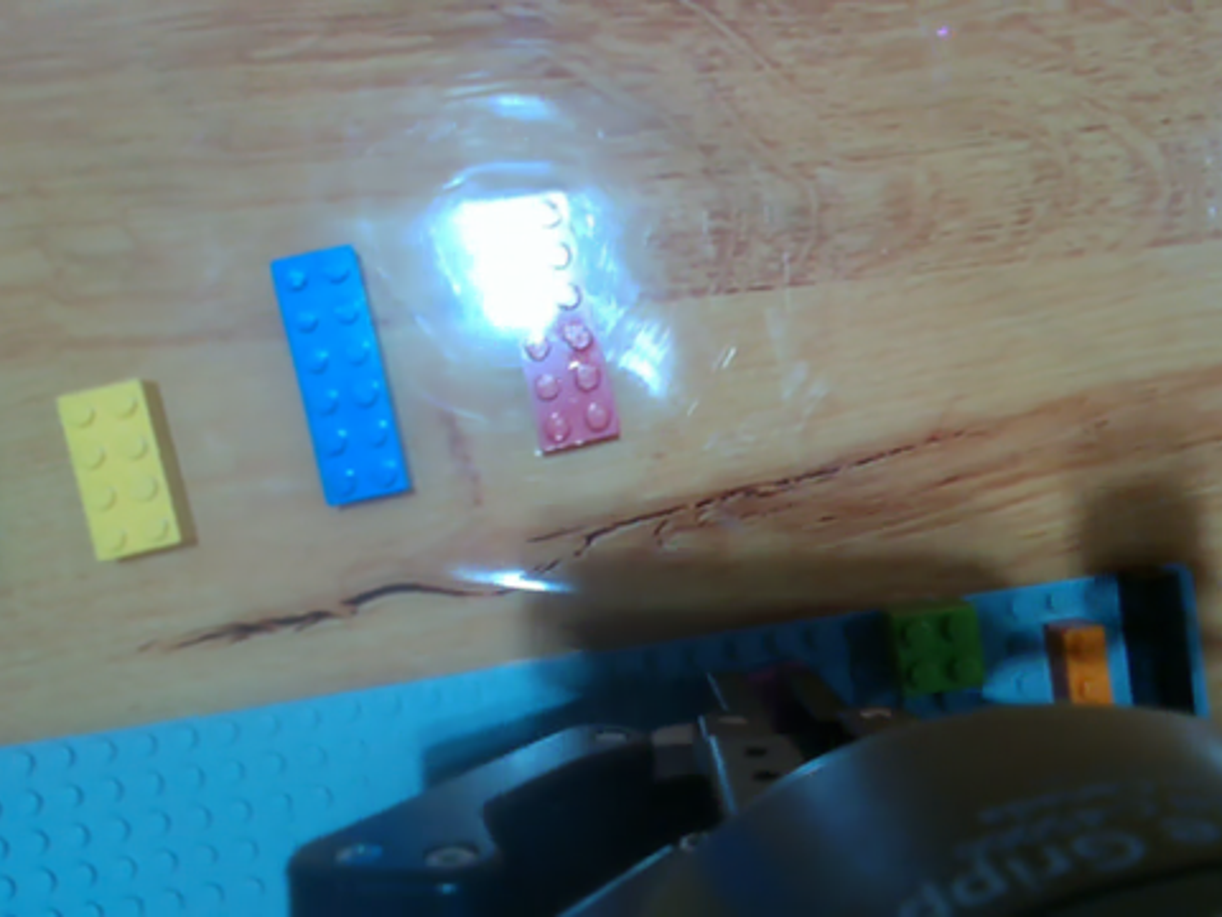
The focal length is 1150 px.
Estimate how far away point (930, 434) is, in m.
0.234
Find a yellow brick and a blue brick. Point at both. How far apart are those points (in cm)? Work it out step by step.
Yellow brick: pixel (120, 449), depth ≈ 21.9 cm
Blue brick: pixel (352, 424), depth ≈ 22.1 cm
Gap across the image ≈ 4.4 cm
Depth gap = 22.1 − 21.9 = 0.2 cm
Total distance = √(gap across the image² + depth gap²) = √(4.4² + 0.2²) = 4.4 cm
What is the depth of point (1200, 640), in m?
0.238
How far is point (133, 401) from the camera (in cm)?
21.9
